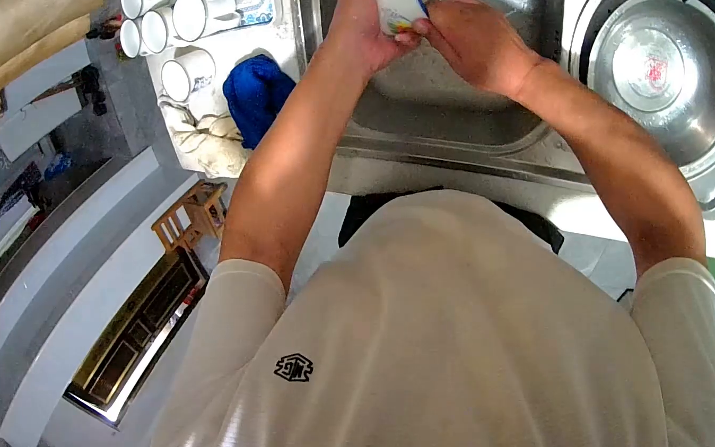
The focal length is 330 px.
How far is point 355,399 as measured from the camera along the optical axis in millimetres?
176

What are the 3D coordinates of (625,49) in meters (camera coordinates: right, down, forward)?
(0.404, -0.265, 0.315)

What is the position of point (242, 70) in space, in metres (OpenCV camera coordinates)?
(-0.187, -0.239, 0.456)

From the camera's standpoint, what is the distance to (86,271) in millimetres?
1751

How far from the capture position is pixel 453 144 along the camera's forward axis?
0.475 meters

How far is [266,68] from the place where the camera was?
17.98 inches

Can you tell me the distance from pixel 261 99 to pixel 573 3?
0.469m

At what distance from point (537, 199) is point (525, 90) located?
0.239 meters

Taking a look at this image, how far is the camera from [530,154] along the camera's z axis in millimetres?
420

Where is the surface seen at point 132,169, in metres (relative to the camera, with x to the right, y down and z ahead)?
(-1.674, -0.372, 1.966)

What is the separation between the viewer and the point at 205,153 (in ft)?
1.928

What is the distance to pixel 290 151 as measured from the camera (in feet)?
0.977

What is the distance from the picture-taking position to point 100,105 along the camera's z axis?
1.929 meters

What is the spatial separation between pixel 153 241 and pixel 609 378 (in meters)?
2.167

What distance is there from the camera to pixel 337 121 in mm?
320

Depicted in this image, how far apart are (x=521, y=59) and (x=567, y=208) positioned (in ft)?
0.961
